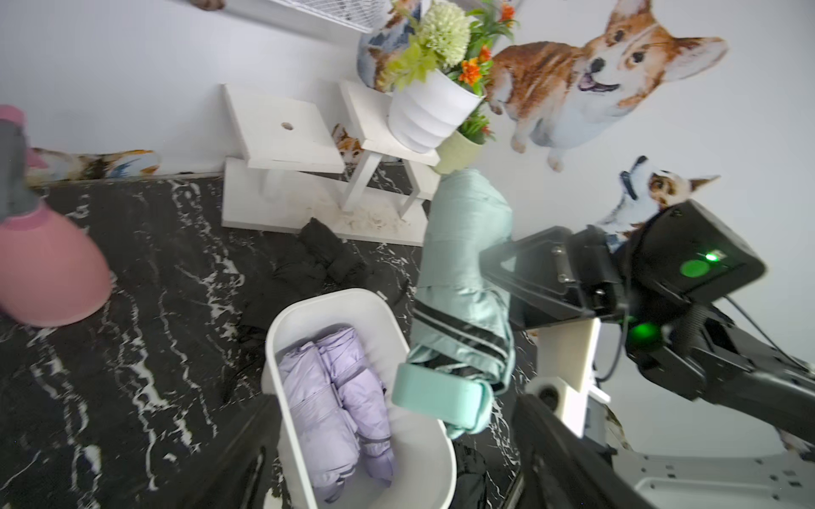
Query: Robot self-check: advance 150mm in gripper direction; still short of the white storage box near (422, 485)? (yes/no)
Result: No.
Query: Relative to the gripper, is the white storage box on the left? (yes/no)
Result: No.
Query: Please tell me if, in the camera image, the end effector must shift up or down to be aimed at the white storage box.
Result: Down.
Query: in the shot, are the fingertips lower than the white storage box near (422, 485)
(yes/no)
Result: No.
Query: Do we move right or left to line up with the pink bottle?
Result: Left.
